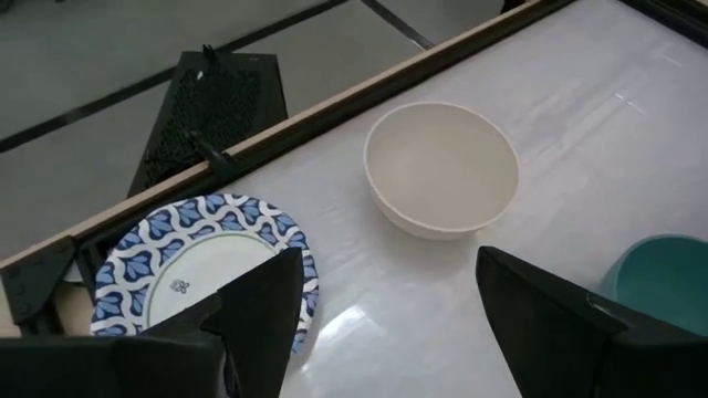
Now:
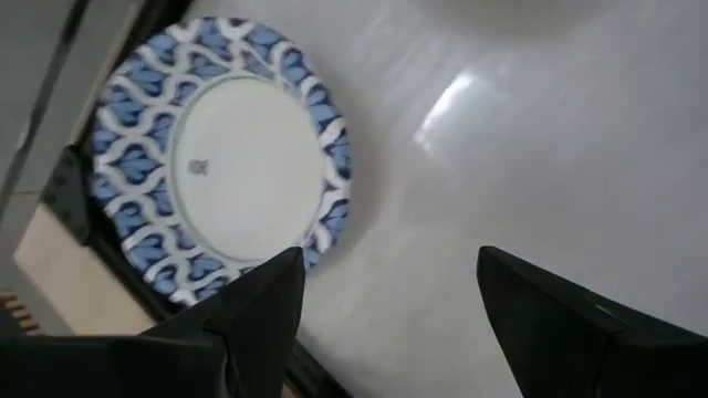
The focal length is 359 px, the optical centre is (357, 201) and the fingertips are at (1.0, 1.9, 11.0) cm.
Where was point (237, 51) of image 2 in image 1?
[262, 221]
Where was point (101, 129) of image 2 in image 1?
[133, 233]
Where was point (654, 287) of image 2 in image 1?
out of view
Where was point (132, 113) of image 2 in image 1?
[161, 231]
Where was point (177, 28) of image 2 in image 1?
[232, 196]
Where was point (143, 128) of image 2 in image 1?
[160, 244]
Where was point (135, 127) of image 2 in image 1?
[156, 241]
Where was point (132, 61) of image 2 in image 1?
[189, 201]
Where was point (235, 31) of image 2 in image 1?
[269, 211]
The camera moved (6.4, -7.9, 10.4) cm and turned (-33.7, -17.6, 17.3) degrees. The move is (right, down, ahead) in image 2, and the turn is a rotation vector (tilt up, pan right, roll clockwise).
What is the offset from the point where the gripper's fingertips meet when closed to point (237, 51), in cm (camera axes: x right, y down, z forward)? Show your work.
Match in image 1: (262, 221)
Lens distortion: small
With the camera's turn undone = (262, 221) rotated by (33.7, 17.6, -17.3) degrees = (347, 9)
Disparity in x = 347 - 237 = 110 px
Pixels from centre = 347 - 357 = -10 px
Depth = (focal length * move right - pixels from centre * move ahead) / disparity = (359 * 6.4 - (-10) * 10.4) / 110 = (2297.6 - (-104)) / 110 = 2401.6 / 110 = 21.8 cm
Right of the camera = (x - centre x) * depth / focal length = (237 - 357) * 21.8 / 359 = -7.3 cm
Down from the camera = (y - centre y) * depth / focal length = (51 - 201) * 21.8 / 359 = -9.1 cm
From the fingertips = (right, down, depth) - fingertips = (-7.3, -9.1, 21.8) - (1.0, 1.9, 11.0) = (-8.3, -11.0, 10.8) cm
Is that point where the fingertips would close? no
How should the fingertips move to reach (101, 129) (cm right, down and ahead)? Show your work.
Match in image 1: (133, 233)
Lens distortion: small
With the camera's turn undone = (133, 233) rotated by (33.7, 17.6, -17.3) degrees = (242, 68)
Disparity in x = 242 - 101 = 141 px
Pixels from centre = 242 - 357 = -115 px
Depth = (focal length * move right - pixels from centre * move ahead) / disparity = (359 * 6.4 - (-115) * 10.4) / 141 = (2297.6 - (-1196)) / 141 = 3493.6 / 141 = 24.8 cm
Right of the camera ≈ -17.9 cm
Down from the camera ≈ -5.0 cm
From the fingertips = (right, down, depth) - fingertips = (-17.9, -5.0, 24.8) - (1.0, 1.9, 11.0) = (-18.9, -6.9, 13.8) cm
Is that point where the fingertips would close? no
